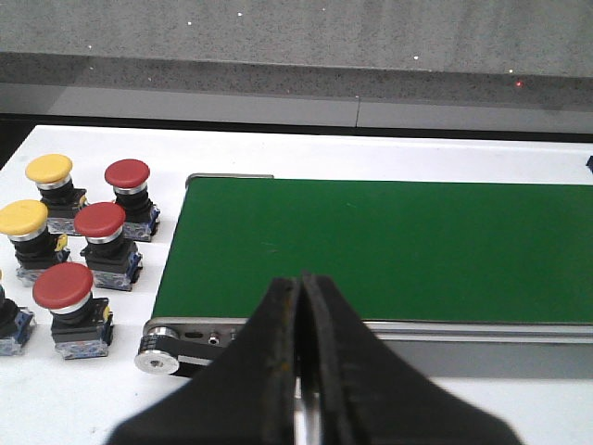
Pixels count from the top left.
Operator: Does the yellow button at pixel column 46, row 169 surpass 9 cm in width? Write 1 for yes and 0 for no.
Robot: 0
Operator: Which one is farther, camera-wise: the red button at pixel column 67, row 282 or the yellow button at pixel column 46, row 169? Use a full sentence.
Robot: Looking at the red button at pixel column 67, row 282 and the yellow button at pixel column 46, row 169, the one further back is the yellow button.
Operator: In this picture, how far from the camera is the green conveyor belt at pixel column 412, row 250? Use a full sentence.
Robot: Looking through the camera, the green conveyor belt at pixel column 412, row 250 is about 35.5 cm away.
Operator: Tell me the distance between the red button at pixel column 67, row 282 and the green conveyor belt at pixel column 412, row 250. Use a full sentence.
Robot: distance from the red button at pixel column 67, row 282 to the green conveyor belt at pixel column 412, row 250 is roughly 25.1 cm
